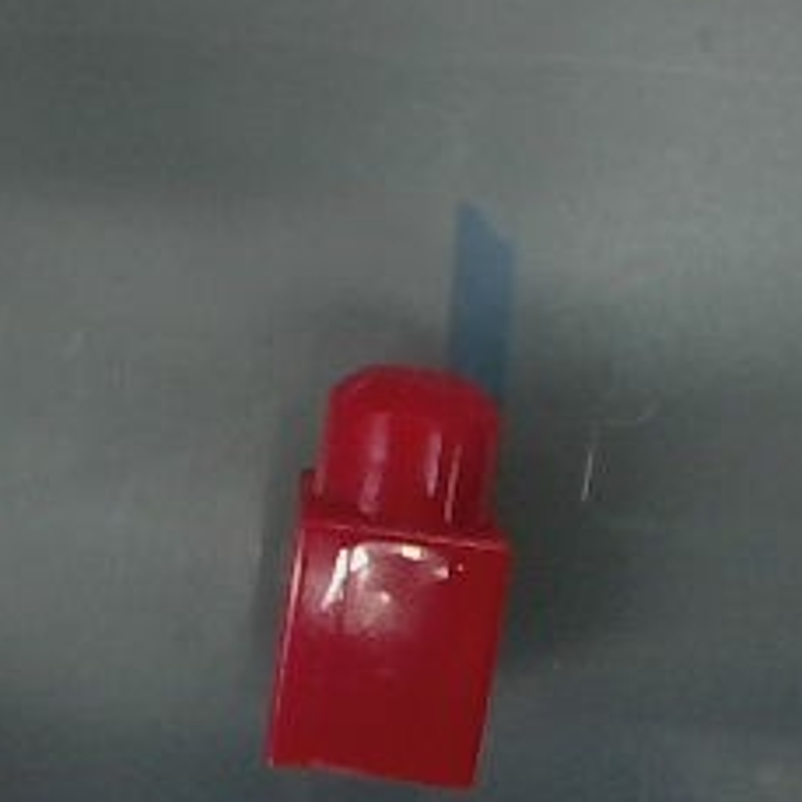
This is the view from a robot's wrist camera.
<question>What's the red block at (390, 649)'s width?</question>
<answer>3.1 centimeters</answer>
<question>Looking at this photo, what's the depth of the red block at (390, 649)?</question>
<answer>23.7 centimeters</answer>
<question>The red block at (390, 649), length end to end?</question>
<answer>6.0 centimeters</answer>
